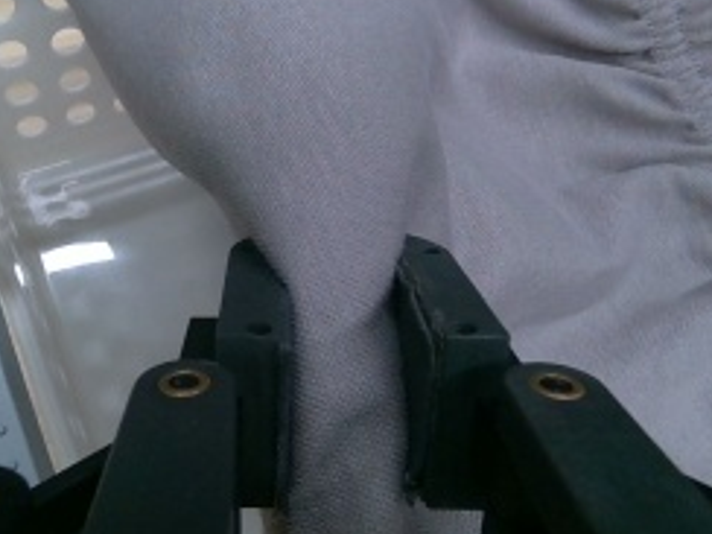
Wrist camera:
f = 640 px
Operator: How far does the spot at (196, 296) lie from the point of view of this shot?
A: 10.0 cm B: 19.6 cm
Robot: B: 19.6 cm
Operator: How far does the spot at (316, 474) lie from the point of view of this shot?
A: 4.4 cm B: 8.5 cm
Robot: B: 8.5 cm
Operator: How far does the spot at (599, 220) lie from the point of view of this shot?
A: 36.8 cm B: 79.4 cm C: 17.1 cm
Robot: C: 17.1 cm
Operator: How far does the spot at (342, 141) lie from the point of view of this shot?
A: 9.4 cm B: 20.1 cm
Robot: A: 9.4 cm
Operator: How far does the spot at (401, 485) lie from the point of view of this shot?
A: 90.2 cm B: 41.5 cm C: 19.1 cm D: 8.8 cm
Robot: D: 8.8 cm
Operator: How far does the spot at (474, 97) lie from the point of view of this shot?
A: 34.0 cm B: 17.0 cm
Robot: B: 17.0 cm
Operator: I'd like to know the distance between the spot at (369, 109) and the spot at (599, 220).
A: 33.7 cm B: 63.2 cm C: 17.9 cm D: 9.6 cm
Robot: D: 9.6 cm
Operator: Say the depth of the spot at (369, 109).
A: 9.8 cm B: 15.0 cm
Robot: A: 9.8 cm
